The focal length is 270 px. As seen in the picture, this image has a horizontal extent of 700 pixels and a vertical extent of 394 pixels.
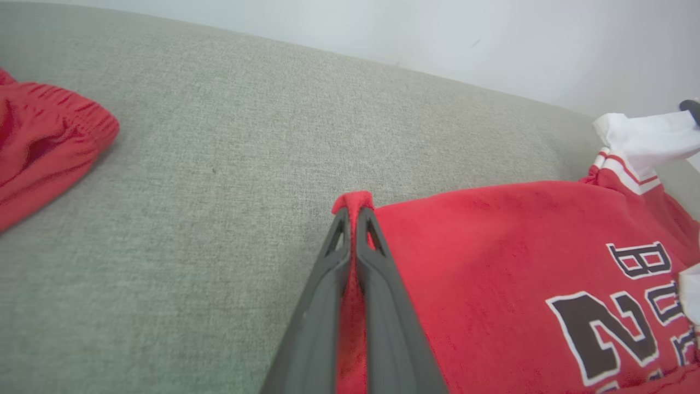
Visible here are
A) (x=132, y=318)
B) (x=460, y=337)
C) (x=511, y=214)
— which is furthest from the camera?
(x=511, y=214)

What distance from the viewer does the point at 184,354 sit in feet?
0.32

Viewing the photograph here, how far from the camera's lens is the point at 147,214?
0.12 m

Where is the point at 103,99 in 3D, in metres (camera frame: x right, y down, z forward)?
(-0.148, -0.055, 0.157)

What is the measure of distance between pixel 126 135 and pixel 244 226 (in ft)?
0.28

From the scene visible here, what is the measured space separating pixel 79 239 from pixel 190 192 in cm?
4.7

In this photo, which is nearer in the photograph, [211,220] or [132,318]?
[132,318]

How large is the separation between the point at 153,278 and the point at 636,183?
335 mm

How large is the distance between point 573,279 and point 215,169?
21.4 centimetres

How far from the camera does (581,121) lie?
13.99 inches

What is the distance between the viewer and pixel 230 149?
6.13 inches

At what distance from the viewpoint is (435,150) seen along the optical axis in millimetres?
204

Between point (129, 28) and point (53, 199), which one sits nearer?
point (53, 199)

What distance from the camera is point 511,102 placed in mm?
321

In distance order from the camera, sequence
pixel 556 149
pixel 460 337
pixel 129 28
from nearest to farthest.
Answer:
pixel 460 337, pixel 129 28, pixel 556 149

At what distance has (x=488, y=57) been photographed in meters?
0.45

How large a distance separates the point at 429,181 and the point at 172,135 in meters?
0.16

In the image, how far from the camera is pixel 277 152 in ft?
0.53

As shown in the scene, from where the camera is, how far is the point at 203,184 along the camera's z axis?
0.453 ft

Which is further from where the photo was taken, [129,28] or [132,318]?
[129,28]

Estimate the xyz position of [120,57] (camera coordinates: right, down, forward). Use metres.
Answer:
(-0.162, -0.095, 0.185)

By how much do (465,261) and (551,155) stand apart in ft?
0.62

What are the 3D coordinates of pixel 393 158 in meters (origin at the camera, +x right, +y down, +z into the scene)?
(0.032, -0.021, 0.186)
